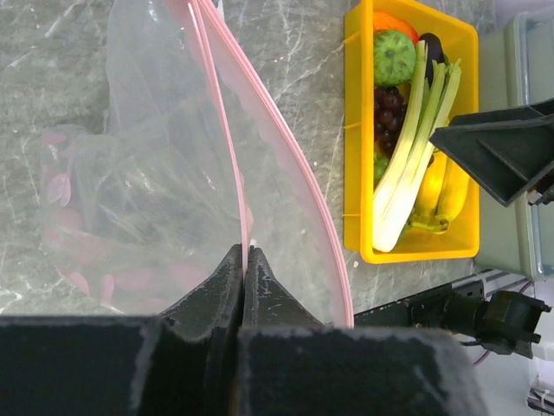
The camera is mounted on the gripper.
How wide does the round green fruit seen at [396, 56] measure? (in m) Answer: Approx. 0.054 m
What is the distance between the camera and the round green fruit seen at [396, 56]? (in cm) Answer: Approx. 48.3 cm
